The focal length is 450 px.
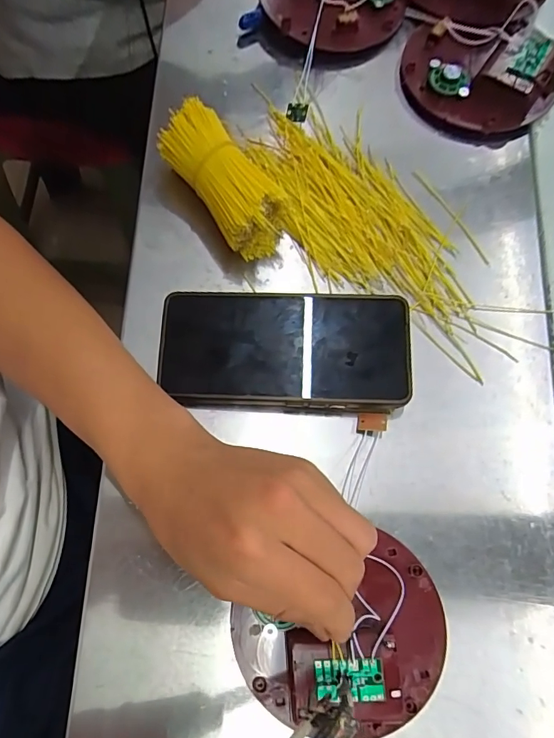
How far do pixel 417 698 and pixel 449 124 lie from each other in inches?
16.03

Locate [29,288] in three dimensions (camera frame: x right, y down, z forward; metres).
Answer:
(-0.154, -0.045, 0.274)

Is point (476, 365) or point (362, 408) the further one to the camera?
point (476, 365)

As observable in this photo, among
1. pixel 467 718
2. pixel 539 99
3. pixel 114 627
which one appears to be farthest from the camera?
pixel 114 627

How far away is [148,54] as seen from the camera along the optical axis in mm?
653

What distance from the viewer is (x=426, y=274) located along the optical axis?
0.350m

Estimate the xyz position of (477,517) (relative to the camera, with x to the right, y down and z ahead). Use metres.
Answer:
(0.122, 0.098, 0.281)

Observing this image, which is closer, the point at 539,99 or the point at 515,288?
the point at 515,288

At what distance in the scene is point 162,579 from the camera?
0.535 m

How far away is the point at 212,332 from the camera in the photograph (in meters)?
0.307

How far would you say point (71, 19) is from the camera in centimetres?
62.2

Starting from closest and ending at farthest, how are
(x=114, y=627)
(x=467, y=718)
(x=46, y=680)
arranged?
(x=467, y=718) → (x=46, y=680) → (x=114, y=627)

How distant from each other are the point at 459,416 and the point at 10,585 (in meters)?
0.344

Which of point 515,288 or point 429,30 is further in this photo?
point 429,30

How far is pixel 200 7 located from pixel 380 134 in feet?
1.111

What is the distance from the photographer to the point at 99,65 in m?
0.647

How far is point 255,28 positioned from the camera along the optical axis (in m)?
0.438

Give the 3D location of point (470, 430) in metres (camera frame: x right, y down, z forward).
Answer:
(0.123, 0.047, 0.307)

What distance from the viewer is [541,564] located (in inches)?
10.77

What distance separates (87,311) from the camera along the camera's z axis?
0.960 ft

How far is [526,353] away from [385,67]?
0.849ft

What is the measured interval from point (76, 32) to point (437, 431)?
2.169 feet

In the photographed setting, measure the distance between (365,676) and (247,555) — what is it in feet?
0.367
